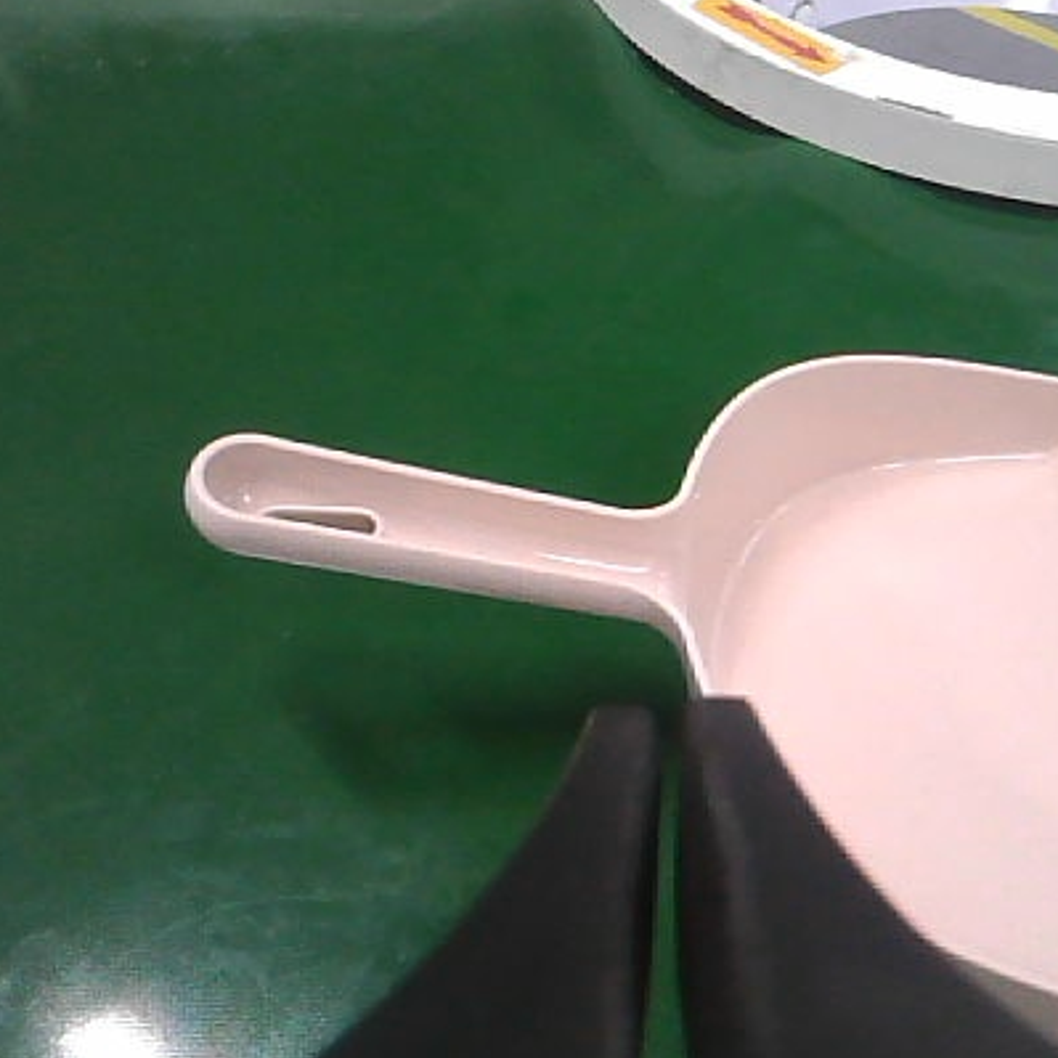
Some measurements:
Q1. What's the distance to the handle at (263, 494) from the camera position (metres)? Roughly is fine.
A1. 0.32

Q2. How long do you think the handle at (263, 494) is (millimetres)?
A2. 120

